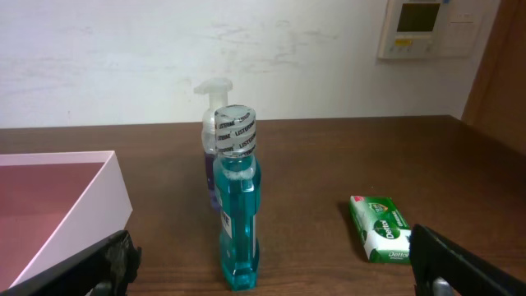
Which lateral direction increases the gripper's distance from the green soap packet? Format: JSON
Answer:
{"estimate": "left"}
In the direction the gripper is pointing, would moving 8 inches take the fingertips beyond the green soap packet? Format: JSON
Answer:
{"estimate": true}
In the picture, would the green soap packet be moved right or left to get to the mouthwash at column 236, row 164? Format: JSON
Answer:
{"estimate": "left"}
